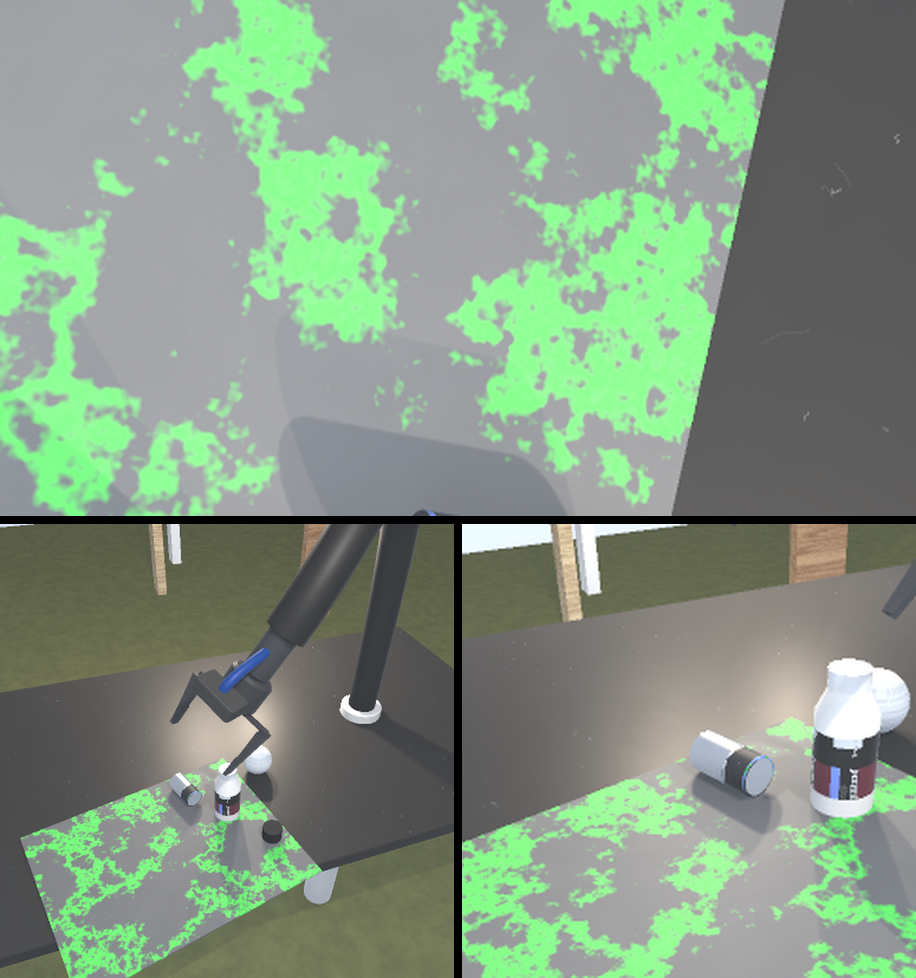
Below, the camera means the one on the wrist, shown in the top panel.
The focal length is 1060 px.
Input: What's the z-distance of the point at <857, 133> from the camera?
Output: I'd say 38.6 cm.
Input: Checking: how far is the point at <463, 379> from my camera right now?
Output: Looks like 31.5 cm.
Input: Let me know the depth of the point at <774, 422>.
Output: Somewhere near 35.5 cm.
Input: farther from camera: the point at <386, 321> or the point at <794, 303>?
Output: The point at <794, 303> is the farther one.
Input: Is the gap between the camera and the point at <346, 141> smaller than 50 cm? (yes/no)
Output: Yes
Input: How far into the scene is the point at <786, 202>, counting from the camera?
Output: It's 37.0 cm away.
